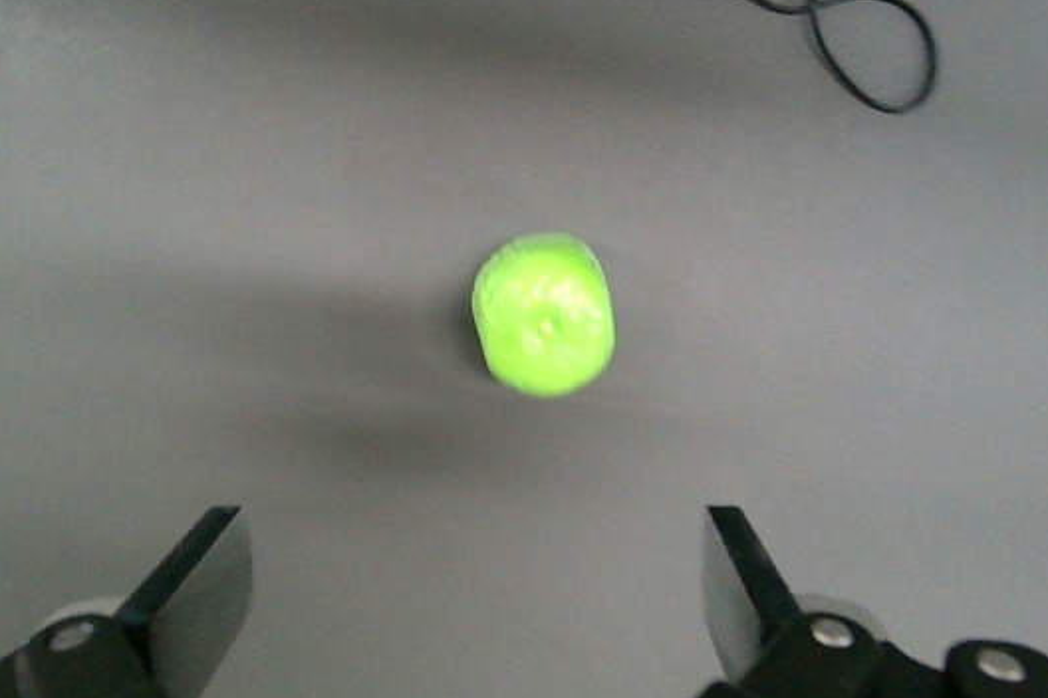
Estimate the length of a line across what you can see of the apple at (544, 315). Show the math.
Actual size ≈ 6.2 cm
Endpoints: (476, 333), (613, 298)
Size in the image = √((613 − 476)² + (333 − 298)²) = 141 px
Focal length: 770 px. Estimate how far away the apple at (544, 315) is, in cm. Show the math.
Distance = focal length × actual size / size in the image = 770 × 6.2 / 141 = 33.9 cm
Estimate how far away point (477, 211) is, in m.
0.39
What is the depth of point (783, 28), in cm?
37.7
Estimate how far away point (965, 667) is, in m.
0.10
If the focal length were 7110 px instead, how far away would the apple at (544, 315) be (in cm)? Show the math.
Distance = focal length × actual size / size in the image = 7110 × 6.2 / 141 = 312.6 cm
